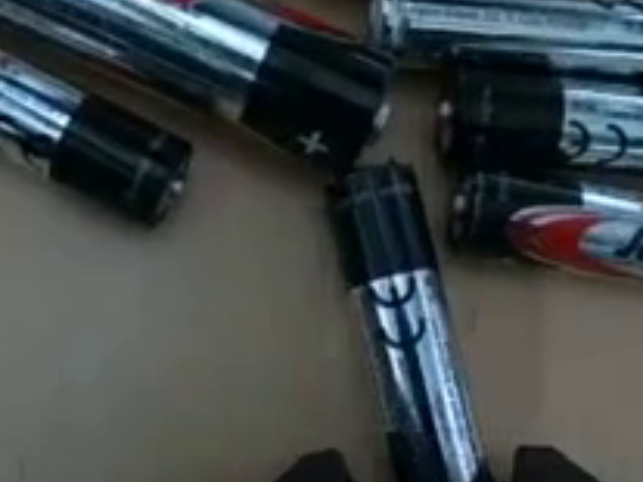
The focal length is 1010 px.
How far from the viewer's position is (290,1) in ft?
0.356

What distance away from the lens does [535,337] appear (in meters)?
0.104

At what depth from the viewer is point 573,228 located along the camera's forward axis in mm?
102

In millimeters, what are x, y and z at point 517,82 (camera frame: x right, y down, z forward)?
(20, -16, 105)

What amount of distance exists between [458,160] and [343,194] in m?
0.013

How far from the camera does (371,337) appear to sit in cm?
9.9

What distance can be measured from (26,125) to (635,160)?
6.1 cm

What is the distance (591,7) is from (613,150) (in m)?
0.015

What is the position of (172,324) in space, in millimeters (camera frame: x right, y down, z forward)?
(-15, 8, 99)

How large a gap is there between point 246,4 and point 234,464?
0.045m

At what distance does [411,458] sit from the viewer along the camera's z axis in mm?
96

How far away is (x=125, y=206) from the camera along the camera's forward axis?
0.098 meters

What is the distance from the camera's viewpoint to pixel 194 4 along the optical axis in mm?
99

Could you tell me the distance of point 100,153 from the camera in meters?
0.097

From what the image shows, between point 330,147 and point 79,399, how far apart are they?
3.5cm

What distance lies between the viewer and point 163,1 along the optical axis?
0.098 m

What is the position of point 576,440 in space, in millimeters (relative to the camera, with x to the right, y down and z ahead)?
(26, 20, 102)
